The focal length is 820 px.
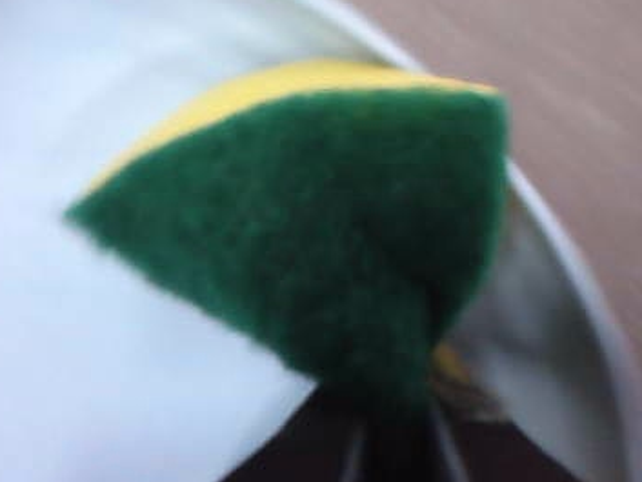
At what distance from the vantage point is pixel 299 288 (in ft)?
0.329

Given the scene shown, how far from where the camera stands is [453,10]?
0.360 meters

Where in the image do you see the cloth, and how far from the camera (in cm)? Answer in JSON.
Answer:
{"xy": [319, 228], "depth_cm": 9.9}

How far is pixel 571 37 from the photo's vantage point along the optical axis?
0.359 meters

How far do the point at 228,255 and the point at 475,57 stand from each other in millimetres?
277

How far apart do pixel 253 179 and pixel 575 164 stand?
26.7cm

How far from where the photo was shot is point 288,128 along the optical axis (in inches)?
3.90

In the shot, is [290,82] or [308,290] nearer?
[308,290]

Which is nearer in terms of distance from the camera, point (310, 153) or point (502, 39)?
point (310, 153)

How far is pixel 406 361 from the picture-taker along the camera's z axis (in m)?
0.108

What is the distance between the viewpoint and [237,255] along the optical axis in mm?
99

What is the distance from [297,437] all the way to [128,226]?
0.034 metres

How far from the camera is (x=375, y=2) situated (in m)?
0.356

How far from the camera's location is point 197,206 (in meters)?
0.100

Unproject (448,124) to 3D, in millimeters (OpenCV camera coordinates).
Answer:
(16, -14, 99)

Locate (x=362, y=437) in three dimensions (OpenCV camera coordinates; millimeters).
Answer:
(5, 24, 102)

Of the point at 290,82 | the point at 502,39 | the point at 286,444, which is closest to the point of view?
the point at 286,444

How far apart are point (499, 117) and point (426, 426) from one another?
1.60 inches
